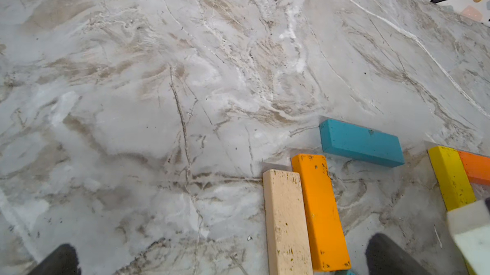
Q1. How much more forward travel do the fingers need to be level with the orange block located at x=325, y=230?
A1. 0.094 m

Q2. Could you work out how far sideways the hand has to go to line up with the orange block located at x=325, y=230?
A2. 0.092 m to the right

